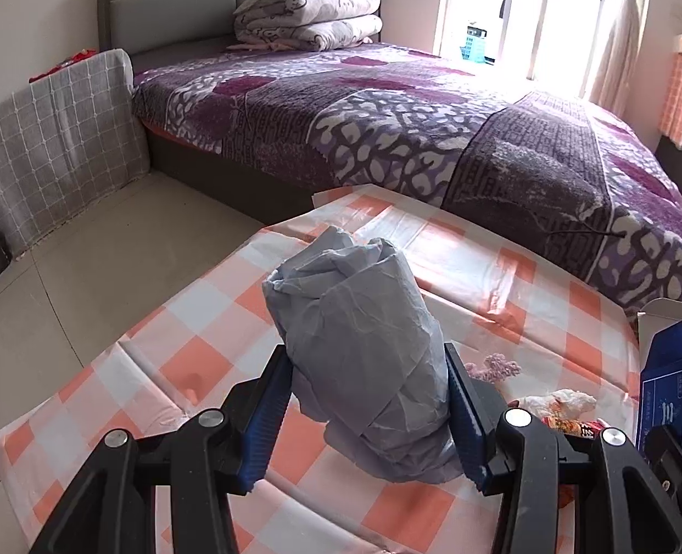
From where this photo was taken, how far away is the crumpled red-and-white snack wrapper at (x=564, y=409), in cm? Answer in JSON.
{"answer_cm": 23.6}
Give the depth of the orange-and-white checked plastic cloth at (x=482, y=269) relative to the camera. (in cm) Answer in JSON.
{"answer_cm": 39.2}
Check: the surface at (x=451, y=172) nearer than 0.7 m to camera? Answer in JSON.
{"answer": true}
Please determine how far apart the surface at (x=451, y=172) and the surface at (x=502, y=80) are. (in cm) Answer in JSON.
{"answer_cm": 101.5}
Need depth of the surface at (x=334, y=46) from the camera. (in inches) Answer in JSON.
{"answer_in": 53.4}
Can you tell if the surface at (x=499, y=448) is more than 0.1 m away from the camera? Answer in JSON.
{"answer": false}
